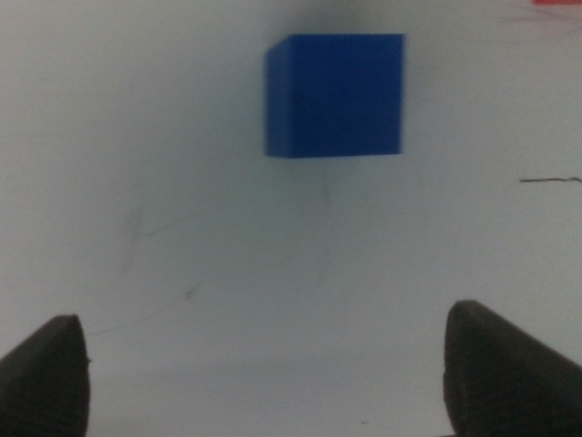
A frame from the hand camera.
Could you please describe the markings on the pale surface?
Dark scuffs and thin lines
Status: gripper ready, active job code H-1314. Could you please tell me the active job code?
The active job code is H-1314.
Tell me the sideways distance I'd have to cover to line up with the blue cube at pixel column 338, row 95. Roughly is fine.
right 31 millimeters
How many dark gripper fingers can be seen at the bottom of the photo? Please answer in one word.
Two
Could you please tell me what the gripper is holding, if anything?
Nothing
